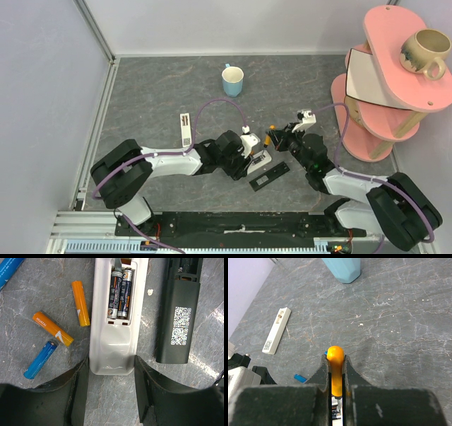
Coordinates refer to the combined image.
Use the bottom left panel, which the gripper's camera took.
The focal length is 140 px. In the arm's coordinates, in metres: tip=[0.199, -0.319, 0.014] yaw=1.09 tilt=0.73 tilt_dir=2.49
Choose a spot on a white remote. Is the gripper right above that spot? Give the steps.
White remote: pixel (112, 352)
Where the gripper would land: (112, 360)
Error right in the image ~ -0.001 m
Error up in the image ~ 0.011 m
Image right, in the arm's axes = (cos(yaw), sin(yaw)) = (cos(1.09), sin(1.09)) = (0.462, 0.887)
Image up, in the arm's axes = (-sin(yaw), cos(yaw)) = (-0.887, 0.462)
Move = error right * image right + error up * image up = -0.001 * (0.462, 0.887) + 0.011 * (-0.887, 0.462) = (-0.010, 0.004) m
New position = tip + move = (0.199, -0.319) + (-0.010, 0.004) = (0.189, -0.315) m
Length of the move = sqrt((-0.010)**2 + 0.004**2) = 0.011 m
Lined up (within 0.02 m)? 0.011 < 0.02, so yes
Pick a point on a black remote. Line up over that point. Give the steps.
Black remote: pixel (177, 328)
Where the gripper would land: (112, 360)
Error right in the image ~ 0.070 m
Error up in the image ~ 0.034 m
Image right, in the arm's axes = (cos(yaw), sin(yaw)) = (cos(1.09), sin(1.09)) = (0.462, 0.887)
Image up, in the arm's axes = (-sin(yaw), cos(yaw)) = (-0.887, 0.462)
Move = error right * image right + error up * image up = 0.070 * (0.462, 0.887) + 0.034 * (-0.887, 0.462) = (0.002, 0.078) m
New position = tip + move = (0.199, -0.319) + (0.002, 0.078) = (0.201, -0.241) m
Length of the move = sqrt(0.002**2 + 0.078**2) = 0.078 m
Lined up already (within 0.02 m)? 0.078 >= 0.02, so no
